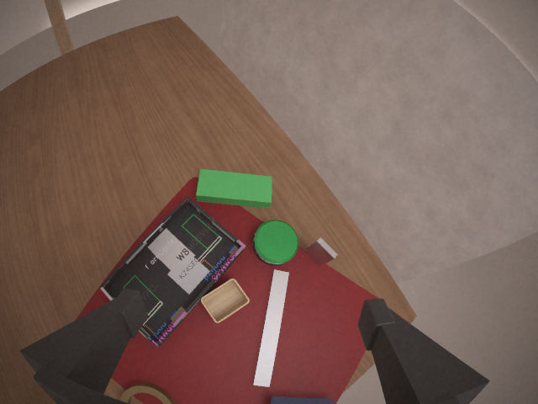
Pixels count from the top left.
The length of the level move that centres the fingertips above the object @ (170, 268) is 12.0 cm.
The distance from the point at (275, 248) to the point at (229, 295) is 12.0 cm.
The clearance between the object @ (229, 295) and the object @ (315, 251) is 14.9 cm.
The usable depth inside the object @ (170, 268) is 2.7 cm.
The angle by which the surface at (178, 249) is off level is 0°.
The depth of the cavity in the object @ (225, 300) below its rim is 3.3 cm.
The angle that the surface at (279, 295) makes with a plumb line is 90°.
